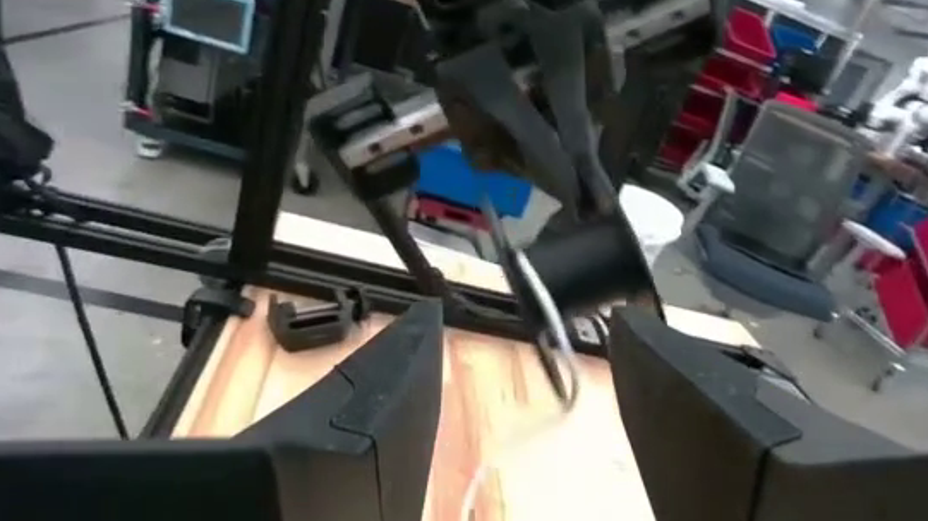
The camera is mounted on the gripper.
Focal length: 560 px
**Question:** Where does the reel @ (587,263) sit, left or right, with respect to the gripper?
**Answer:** Right.

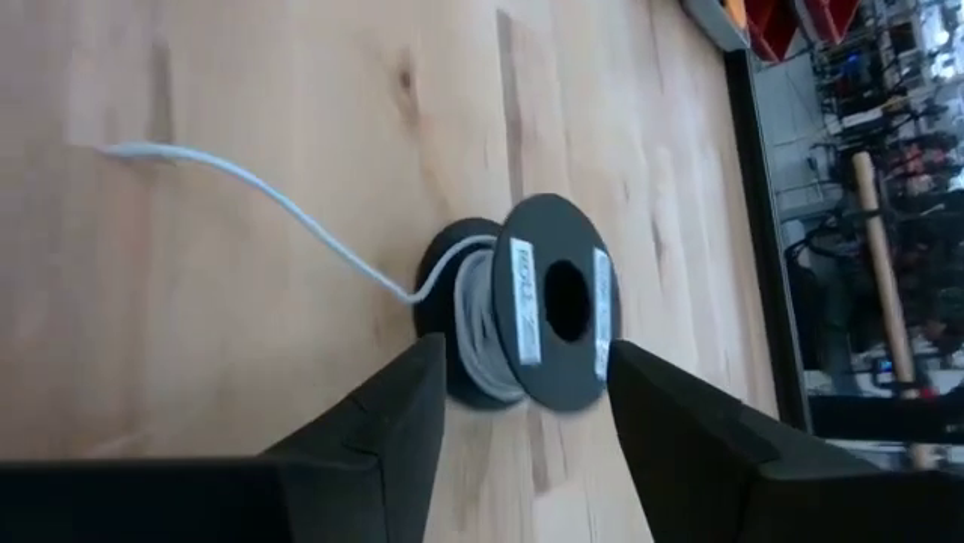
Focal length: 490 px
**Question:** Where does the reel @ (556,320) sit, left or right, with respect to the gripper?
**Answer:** Right.

